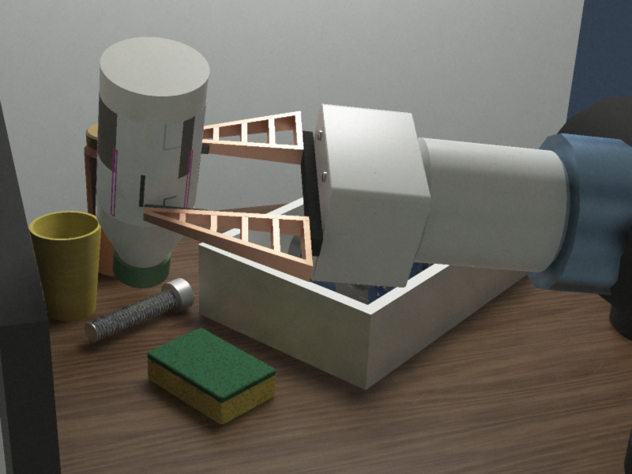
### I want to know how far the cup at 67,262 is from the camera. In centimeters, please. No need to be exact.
94 cm

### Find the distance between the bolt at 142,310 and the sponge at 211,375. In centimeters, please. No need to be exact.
14 cm

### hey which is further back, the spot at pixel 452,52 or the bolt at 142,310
The spot at pixel 452,52

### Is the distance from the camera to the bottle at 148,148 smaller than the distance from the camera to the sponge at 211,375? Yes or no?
Yes

